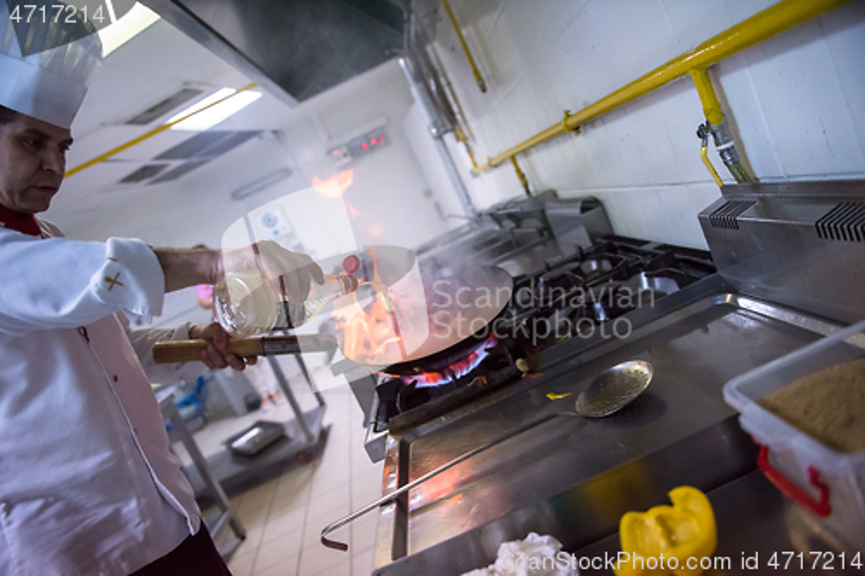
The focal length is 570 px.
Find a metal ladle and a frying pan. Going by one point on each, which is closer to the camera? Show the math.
Metal ladle: pixel (589, 405), depth ≈ 65.8 cm
Frying pan: pixel (417, 324), depth ≈ 99.3 cm
Compare the depths: 65.8 < 99.3
Answer: metal ladle
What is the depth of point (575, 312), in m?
0.936
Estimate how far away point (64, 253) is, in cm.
60.7
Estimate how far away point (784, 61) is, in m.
0.606
